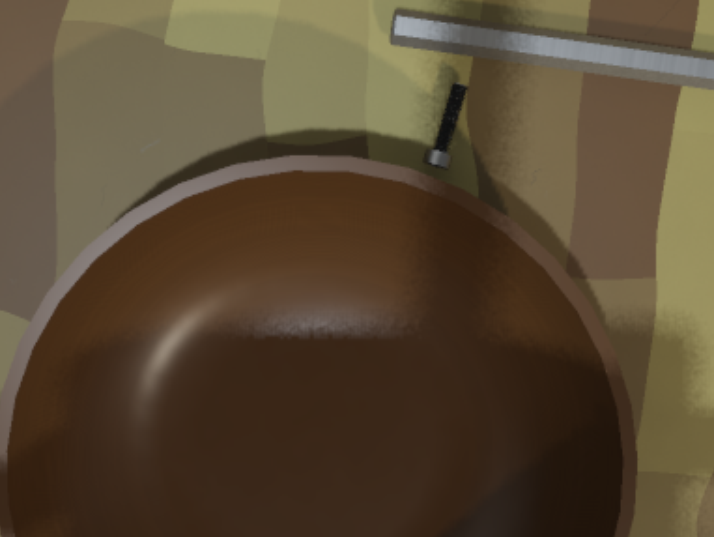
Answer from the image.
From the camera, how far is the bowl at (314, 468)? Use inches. approximately 10.1 in
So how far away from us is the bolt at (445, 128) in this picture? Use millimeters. approximately 250 mm
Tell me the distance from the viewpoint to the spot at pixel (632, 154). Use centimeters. approximately 25.7 cm
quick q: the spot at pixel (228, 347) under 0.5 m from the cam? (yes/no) yes
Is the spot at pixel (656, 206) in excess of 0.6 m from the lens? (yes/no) no
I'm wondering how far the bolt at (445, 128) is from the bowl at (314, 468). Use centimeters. approximately 8.3 cm
